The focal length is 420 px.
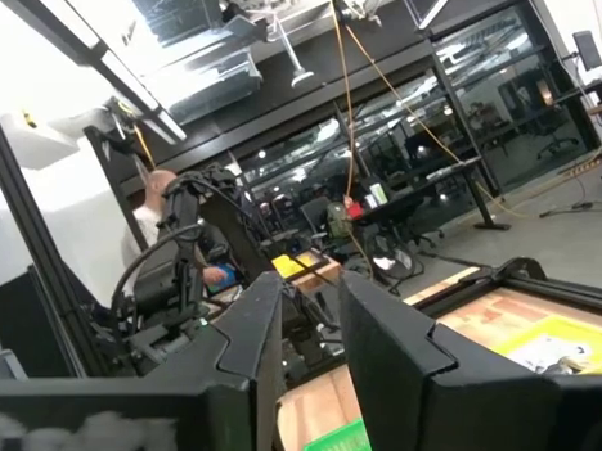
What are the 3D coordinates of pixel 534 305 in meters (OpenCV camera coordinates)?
(0.362, 0.124, 0.668)

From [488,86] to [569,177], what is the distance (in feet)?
4.521

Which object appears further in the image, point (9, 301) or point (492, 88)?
point (492, 88)

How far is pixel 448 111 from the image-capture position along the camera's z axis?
4662 millimetres

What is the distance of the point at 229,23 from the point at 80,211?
77.58 inches

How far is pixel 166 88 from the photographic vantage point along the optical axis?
3.768 meters

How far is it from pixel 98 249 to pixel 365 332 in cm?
368.7

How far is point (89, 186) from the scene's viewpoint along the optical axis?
11.221 feet

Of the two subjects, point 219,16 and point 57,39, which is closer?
point 57,39

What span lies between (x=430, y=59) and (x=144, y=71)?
300.5 centimetres

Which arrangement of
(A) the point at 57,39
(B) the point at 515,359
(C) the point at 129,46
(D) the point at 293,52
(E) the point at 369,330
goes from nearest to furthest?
(E) the point at 369,330 < (B) the point at 515,359 < (A) the point at 57,39 < (C) the point at 129,46 < (D) the point at 293,52

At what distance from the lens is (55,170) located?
11.128 feet

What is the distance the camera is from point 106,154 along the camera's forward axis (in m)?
2.275

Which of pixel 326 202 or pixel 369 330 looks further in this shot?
pixel 326 202

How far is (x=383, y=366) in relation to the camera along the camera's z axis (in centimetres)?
7.9

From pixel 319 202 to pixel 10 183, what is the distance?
3920 mm

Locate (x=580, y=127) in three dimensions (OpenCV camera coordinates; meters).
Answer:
(3.076, -1.078, 4.740)

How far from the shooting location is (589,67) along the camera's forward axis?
382.3cm

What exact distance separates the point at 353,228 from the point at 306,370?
3739 millimetres

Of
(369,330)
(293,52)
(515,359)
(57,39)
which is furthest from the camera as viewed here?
(293,52)

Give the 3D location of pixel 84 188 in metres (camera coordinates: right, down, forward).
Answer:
(-1.824, -0.314, 3.416)

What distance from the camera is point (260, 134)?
4466 millimetres

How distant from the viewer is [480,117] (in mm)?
4658
